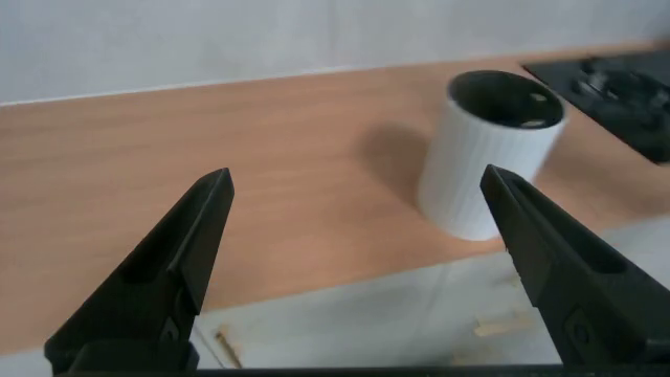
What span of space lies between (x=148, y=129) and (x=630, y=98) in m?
1.075

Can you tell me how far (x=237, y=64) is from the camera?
0.829 metres

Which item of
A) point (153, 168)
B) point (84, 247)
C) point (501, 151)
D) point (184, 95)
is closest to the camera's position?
point (501, 151)

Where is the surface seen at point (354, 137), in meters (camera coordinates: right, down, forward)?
(0.044, -0.107, 0.673)

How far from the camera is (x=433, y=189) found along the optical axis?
1.600ft

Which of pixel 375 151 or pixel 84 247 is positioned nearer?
pixel 84 247

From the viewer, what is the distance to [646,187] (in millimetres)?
593

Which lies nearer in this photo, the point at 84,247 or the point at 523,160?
the point at 523,160

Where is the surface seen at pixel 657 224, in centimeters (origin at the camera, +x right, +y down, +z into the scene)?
(62.2, 6.2, 64.2)

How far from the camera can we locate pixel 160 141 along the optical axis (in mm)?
661

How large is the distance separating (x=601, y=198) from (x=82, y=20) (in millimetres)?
1037

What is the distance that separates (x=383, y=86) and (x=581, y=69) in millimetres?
544

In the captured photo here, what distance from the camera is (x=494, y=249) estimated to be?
496 mm

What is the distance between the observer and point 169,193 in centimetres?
56.8

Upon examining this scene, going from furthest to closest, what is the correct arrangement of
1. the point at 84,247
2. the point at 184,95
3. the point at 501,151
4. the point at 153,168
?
1. the point at 184,95
2. the point at 153,168
3. the point at 84,247
4. the point at 501,151

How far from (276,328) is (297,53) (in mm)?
636

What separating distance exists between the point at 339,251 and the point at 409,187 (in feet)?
0.577

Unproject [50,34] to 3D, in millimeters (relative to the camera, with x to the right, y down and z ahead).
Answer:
(-574, -323, 696)

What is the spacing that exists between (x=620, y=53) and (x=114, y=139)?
1.341m

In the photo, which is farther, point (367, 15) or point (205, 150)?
point (367, 15)

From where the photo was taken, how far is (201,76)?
2.721ft

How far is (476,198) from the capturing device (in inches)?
17.24

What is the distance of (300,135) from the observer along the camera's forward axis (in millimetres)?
677
